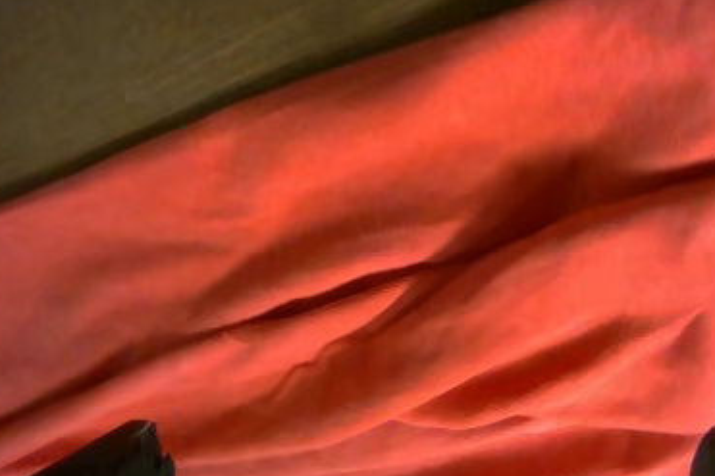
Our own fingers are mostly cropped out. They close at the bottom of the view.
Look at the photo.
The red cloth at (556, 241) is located 7.8 cm from the end effector's fingertips.
